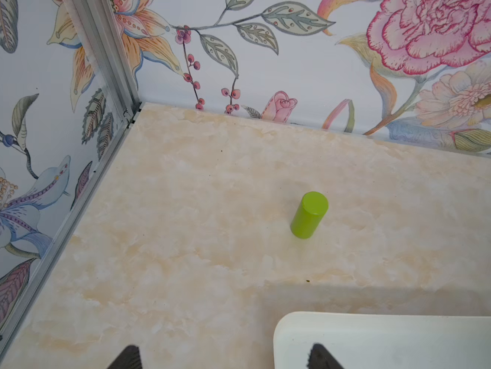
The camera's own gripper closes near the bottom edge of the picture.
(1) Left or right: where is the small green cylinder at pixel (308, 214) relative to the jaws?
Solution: Right, as far as I can tell.
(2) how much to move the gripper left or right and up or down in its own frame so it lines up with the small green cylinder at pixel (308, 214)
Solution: Go 90 millimeters right and 32 millimeters down.
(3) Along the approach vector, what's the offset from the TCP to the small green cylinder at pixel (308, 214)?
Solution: 184 millimeters from the fingertips.
